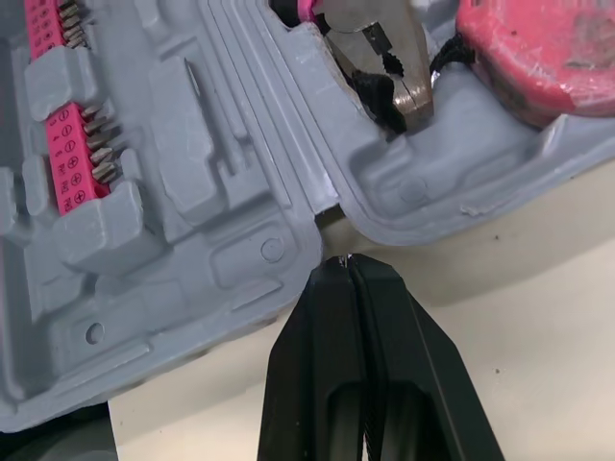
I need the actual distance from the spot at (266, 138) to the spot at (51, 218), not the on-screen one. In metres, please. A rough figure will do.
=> About 0.09 metres.
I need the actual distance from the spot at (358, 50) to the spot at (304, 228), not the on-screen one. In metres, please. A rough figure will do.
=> About 0.06 metres.
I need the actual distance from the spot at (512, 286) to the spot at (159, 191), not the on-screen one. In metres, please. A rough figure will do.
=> About 0.13 metres.
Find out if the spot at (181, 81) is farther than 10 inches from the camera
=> No.
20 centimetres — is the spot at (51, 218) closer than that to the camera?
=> Yes.
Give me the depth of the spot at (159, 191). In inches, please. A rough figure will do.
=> About 6 inches.
